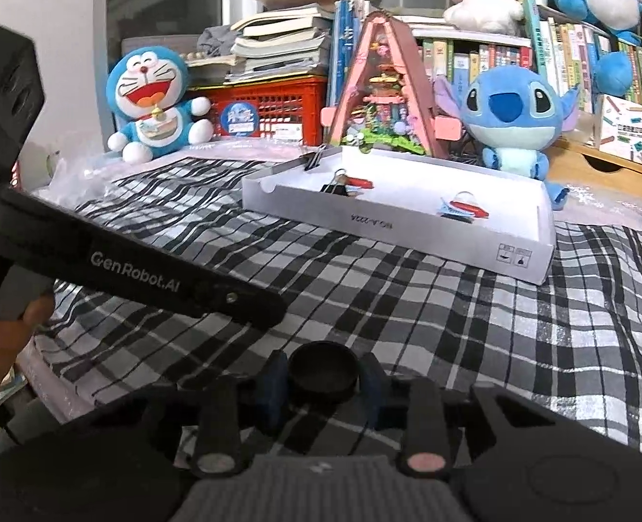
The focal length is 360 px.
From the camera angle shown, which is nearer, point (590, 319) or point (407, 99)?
point (590, 319)

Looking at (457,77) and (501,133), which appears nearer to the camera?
(501,133)

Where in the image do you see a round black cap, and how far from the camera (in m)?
(323,370), 0.149 m

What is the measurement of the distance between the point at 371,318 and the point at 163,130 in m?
0.631

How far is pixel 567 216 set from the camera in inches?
15.15

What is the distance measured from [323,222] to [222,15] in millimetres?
859

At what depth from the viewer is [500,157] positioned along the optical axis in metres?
0.438

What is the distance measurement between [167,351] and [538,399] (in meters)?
0.210

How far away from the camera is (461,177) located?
0.454 metres

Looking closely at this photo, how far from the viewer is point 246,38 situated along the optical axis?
616 mm

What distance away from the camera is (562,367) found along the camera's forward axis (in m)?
0.172

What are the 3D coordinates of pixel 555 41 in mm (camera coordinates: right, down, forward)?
(401, -382, 436)

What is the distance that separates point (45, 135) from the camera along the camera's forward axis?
50.3 cm

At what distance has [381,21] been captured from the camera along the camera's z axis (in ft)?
1.373

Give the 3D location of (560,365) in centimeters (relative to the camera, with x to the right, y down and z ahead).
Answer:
(14.3, 6.1, 17.4)

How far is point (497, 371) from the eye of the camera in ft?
0.571

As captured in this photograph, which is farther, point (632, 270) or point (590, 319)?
point (632, 270)

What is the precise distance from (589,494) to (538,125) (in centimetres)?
47.1

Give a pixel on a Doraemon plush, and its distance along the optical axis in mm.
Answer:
(152, 99), 608 mm
